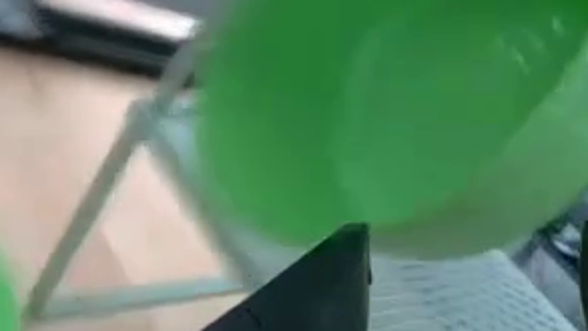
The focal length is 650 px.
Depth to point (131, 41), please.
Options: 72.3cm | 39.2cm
72.3cm
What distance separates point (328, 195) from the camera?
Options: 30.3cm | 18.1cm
18.1cm
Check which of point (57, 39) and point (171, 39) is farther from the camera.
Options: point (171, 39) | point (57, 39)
point (171, 39)
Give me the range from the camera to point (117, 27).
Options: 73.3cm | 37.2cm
73.3cm
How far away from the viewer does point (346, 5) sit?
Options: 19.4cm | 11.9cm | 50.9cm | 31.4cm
19.4cm
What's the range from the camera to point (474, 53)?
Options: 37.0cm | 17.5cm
17.5cm
